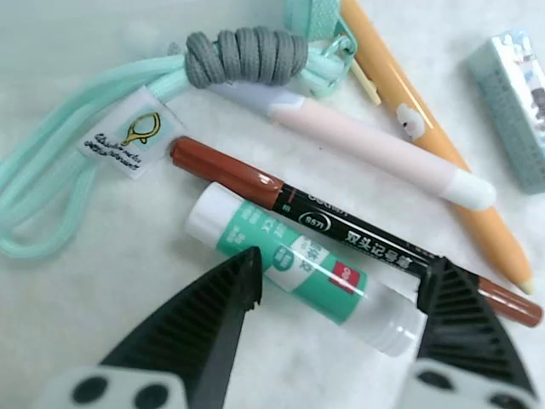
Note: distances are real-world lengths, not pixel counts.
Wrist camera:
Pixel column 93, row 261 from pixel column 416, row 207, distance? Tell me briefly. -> Best guess: 119 mm.
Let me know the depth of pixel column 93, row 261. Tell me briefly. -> 136 mm, roughly.
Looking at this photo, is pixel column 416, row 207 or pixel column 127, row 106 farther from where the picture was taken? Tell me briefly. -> Looks like pixel column 416, row 207.
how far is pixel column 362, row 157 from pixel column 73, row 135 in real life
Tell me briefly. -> 102 mm
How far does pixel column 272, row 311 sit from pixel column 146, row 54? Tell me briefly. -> About 107 mm apart.
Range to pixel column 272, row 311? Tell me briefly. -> Approximately 137 mm.
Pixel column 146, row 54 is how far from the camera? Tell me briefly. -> Estimated at 146 mm.
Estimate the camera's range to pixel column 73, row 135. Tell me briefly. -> I'd say 136 mm.
